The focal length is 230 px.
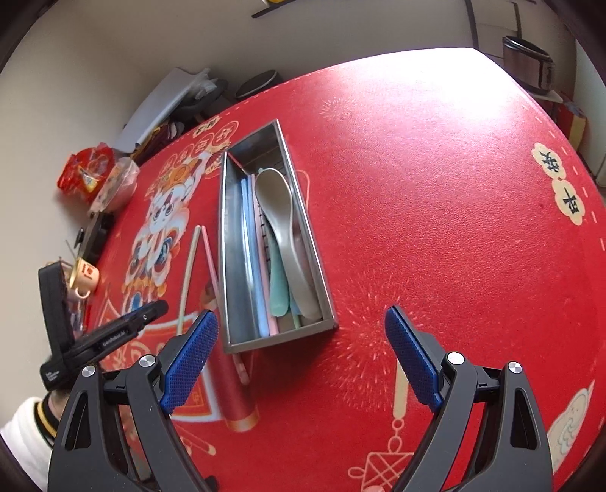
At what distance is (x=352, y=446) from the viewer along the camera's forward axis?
132 mm

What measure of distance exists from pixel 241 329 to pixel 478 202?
247mm

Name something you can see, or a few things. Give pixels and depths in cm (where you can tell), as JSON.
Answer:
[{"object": "small mug", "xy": [85, 276]}, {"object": "tray", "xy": [233, 265], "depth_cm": 22.6}, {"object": "white sleeve", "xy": [23, 428]}, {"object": "rice cooker", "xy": [528, 63]}, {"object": "beige spoon", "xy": [282, 231], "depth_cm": 20.5}]

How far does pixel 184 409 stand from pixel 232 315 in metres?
0.157

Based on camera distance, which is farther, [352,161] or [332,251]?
[352,161]

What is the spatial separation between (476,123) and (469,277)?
20.3 centimetres

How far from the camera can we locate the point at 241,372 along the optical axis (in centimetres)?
19.6

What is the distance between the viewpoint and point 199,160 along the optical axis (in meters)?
0.438

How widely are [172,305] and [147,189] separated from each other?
43.0cm

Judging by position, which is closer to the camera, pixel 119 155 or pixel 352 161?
pixel 352 161

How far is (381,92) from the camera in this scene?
28.5 centimetres

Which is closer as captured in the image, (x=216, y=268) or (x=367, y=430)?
(x=367, y=430)

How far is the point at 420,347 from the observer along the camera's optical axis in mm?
77

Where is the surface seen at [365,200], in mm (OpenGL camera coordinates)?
(66, 50, -221)

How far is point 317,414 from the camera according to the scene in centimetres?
15.6

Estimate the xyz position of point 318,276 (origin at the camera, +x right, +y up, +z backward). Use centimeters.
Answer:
(1.4, -1.8, -16.5)

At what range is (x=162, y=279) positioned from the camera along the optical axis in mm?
324

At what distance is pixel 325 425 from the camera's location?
0.150 metres
